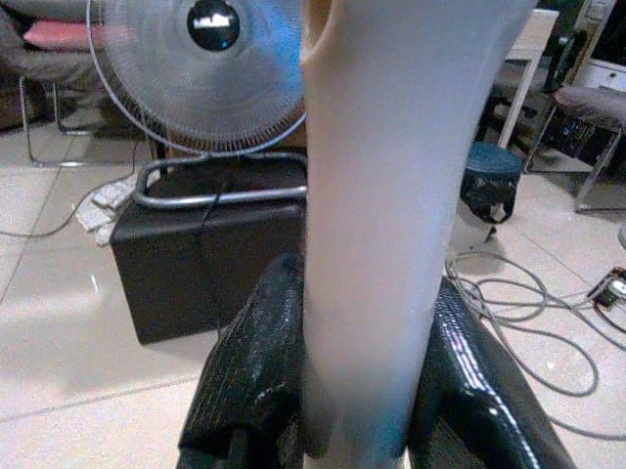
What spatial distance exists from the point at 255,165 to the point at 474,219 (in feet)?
2.057

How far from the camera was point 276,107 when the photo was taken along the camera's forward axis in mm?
742

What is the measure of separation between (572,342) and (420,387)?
42.49 inches

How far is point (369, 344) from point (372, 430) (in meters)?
0.014

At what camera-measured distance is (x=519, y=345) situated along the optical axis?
0.915 metres

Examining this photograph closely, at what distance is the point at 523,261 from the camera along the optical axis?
3.835 feet

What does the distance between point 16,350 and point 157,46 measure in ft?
2.181

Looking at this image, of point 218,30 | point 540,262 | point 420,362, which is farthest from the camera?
point 540,262

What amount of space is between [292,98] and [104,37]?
0.327 m

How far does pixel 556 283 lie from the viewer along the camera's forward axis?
1.097m

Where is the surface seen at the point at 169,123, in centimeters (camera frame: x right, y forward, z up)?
(-26.1, 70.5, 19.5)

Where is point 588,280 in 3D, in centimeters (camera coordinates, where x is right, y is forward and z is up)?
(77.2, 111.9, -13.6)

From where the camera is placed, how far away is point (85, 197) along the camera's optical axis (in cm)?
125.3

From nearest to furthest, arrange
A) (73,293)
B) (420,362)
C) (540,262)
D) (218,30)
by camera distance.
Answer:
(420,362) < (218,30) < (73,293) < (540,262)

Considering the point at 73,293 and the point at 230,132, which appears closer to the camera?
the point at 230,132

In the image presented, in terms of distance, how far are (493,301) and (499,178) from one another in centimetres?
32.1

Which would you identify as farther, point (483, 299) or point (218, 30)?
point (483, 299)

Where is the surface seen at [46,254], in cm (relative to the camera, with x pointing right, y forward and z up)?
(-70.3, 102.7, -5.6)

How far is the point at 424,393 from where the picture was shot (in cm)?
6.1

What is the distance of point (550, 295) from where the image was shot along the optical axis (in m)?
1.058

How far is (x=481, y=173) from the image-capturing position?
102.8 centimetres

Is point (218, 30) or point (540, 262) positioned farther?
point (540, 262)

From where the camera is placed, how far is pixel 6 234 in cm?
108.0
